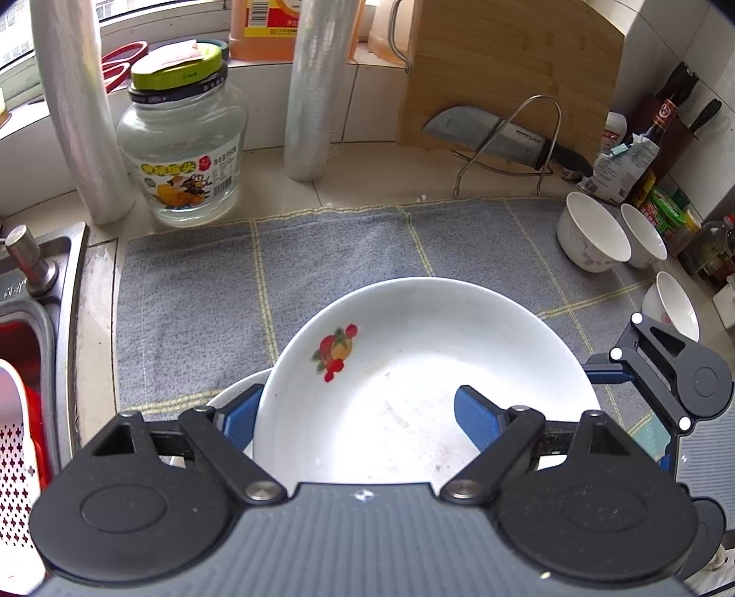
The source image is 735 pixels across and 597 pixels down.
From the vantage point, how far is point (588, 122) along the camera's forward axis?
0.37 meters

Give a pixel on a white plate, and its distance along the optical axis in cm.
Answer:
(427, 386), 17.6 cm

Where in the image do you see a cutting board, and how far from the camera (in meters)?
(501, 69), 0.279 meters

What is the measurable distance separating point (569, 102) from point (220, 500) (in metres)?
0.51

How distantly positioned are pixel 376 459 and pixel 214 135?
24.6cm

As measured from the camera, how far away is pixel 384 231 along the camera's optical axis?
31.4 centimetres

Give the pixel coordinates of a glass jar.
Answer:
(184, 152)

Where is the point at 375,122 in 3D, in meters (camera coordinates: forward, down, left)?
(0.380, -0.231, -0.013)

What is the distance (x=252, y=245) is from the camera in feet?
0.92

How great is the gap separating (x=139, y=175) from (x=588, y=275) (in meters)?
0.49

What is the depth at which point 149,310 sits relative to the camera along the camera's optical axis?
23.0cm

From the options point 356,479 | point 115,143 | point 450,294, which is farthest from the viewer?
point 115,143

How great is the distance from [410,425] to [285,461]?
6.4cm

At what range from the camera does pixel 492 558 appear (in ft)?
0.14

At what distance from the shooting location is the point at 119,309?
0.739ft

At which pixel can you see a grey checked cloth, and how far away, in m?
(322,257), 0.289 m

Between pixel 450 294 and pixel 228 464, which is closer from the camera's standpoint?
pixel 228 464

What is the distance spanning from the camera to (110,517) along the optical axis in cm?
4.2

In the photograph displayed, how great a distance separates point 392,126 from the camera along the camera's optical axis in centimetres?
39.4

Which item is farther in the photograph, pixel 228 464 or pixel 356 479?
pixel 356 479

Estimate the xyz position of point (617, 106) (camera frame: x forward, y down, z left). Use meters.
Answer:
(0.423, -0.380, -0.474)

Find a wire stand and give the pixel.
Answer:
(496, 133)
